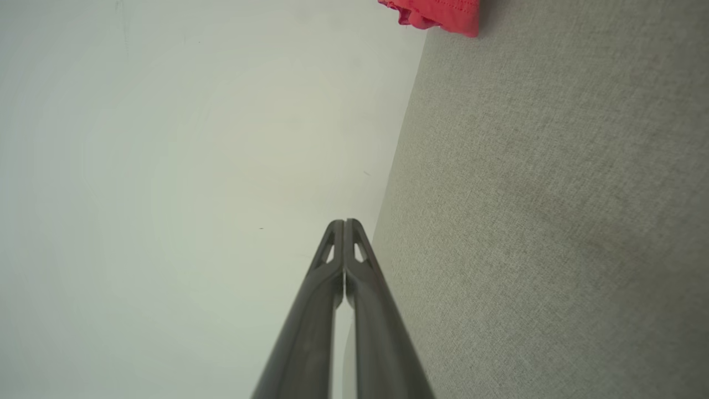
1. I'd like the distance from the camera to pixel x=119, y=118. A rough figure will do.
15 in
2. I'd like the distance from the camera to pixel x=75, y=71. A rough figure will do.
14 in
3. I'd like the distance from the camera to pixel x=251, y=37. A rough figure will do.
15 in
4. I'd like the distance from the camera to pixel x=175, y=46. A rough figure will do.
14 in
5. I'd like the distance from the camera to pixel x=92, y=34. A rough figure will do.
14 in
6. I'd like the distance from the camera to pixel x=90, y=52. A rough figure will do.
14 in
